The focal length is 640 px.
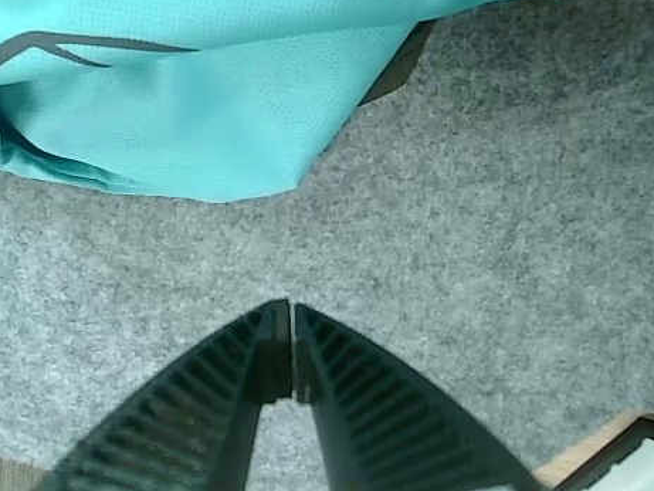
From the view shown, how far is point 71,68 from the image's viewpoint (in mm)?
166

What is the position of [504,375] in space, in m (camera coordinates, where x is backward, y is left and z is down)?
(-0.242, -0.065, 0.047)

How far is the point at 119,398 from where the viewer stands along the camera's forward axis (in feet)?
0.884

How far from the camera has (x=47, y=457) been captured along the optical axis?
0.284 metres

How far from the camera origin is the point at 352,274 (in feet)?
0.781

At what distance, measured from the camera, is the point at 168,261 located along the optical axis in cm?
24.7

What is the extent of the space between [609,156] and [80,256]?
19.6 cm

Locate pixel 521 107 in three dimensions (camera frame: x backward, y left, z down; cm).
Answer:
(-21.1, -6.4, -4.6)

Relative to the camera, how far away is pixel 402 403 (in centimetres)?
10.5

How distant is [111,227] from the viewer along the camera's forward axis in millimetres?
245

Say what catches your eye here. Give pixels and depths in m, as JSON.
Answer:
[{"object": "teal shirt", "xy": [202, 12], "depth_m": 0.153}]

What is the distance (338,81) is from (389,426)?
0.107 m

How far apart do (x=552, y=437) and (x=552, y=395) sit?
1.7 centimetres

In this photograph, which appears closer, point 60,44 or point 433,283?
point 60,44

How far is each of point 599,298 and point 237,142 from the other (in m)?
0.136

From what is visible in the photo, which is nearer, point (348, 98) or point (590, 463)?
point (348, 98)

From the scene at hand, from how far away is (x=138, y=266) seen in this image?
0.817 ft
